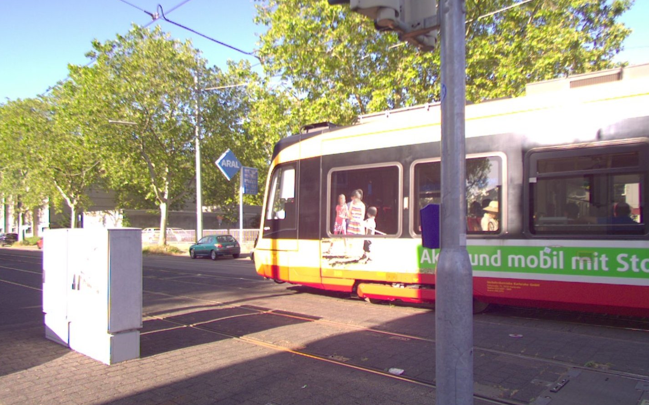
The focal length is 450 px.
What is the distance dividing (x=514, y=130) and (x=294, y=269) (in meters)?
4.82

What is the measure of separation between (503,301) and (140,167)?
33098 mm

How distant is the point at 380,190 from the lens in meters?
7.93

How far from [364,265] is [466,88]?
638 centimetres

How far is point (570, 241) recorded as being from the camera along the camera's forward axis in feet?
19.9

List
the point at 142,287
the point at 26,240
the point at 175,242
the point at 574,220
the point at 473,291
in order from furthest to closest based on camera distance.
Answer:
the point at 26,240 → the point at 175,242 → the point at 473,291 → the point at 574,220 → the point at 142,287

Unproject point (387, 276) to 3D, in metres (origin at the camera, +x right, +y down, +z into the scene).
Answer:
(1.09, 1.22, 7.67)

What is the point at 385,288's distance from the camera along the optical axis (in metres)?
8.28

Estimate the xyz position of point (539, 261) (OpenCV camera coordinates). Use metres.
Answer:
(3.03, 0.81, 6.31)

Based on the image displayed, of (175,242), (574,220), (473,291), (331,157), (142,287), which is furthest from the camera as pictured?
(175,242)

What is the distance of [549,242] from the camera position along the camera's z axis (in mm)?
6236

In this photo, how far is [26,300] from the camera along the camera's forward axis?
30.7ft

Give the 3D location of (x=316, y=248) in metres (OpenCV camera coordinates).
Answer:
(-0.14, 0.86, 8.68)

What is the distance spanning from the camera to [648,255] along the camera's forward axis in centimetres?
556

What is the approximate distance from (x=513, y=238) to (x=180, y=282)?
923 centimetres

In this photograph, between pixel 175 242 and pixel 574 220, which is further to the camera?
pixel 175 242

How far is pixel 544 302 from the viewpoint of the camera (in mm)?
6295

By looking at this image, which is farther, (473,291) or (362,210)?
(362,210)

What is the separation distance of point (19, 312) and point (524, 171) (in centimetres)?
951

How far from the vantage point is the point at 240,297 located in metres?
9.38

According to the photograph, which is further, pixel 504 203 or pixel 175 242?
pixel 175 242

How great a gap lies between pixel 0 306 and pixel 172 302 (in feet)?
10.4

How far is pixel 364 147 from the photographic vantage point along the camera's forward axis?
809cm
